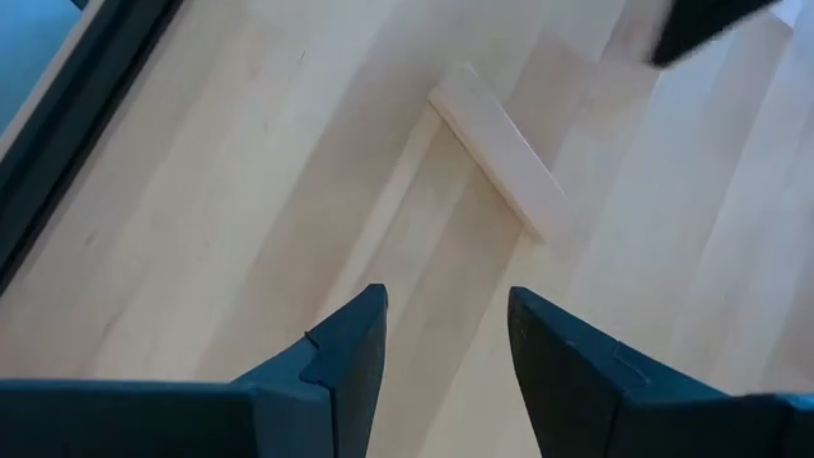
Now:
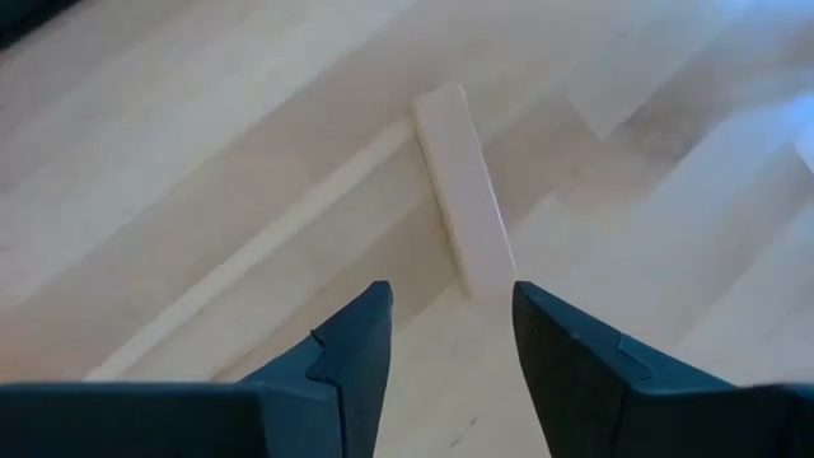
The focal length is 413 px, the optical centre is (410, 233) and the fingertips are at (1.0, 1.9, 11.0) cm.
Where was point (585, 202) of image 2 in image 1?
[602, 121]
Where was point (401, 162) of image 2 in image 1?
[440, 147]
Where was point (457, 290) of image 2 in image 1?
[528, 239]
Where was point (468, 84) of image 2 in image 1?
[472, 60]
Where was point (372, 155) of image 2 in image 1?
[414, 151]
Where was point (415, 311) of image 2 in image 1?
[501, 266]
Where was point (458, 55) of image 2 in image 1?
[452, 35]
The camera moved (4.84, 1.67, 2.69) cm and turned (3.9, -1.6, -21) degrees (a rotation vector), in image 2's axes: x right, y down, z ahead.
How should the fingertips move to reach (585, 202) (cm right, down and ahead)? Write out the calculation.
Match in image 1: (602, 121)
Lens distortion: small
Without the rotation = (602, 121) rotated by (-3.9, 1.6, 21) degrees = (637, 227)
Shift in x = 637 − 585 = 52 px
Pixels from centre = 637 − 410 = 227 px
Depth = (focal length × move right − pixels from centre × move ahead) / shift = (413 × 4.84 − 227 × 2.69) / 52 = (1998.92 − 610.63) / 52 = 1388.29 / 52 = 26.7 cm
Right of the camera = (x − centre x) × depth / focal length = (585 − 410) × 26.7 / 413 = 11.3 cm
Down from the camera = (y − centre y) × depth / focal length = (202 − 233) × 26.7 / 413 = -2.0 cm
From the fingertips = (right, down, depth) − fingertips = (11.3, -2.0, 26.7) − (1.0, 1.9, 11.0) = (10.3, -3.9, 15.7) cm
Between the fingers? no
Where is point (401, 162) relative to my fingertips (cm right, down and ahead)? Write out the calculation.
Match in image 1: (440, 147)
Lens distortion: small
Without the rotation = (440, 147) rotated by (-3.9, 1.6, 21) degrees = (475, 193)
Shift in x = 475 − 401 = 74 px
Pixels from centre = 475 − 410 = 65 px
Depth = (focal length × move right − pixels from centre × move ahead) / shift = (413 × 4.84 − 65 × 2.69) / 74 = (1998.92 − 174.85) / 74 = 1824.07 / 74 = 24.6 cm
Right of the camera = (x − centre x) × depth / focal length = (401 − 410) × 24.6 / 413 = -0.5 cm
Down from the camera = (y − centre y) × depth / focal length = (162 − 233) × 24.6 / 413 = -4.2 cm
From the fingertips = (right, down, depth) − fingertips = (-0.5, -4.2, 24.6) − (1.0, 1.9, 11.0) = (-1.5, -6.1, 13.6) cm
Between the fingers? no
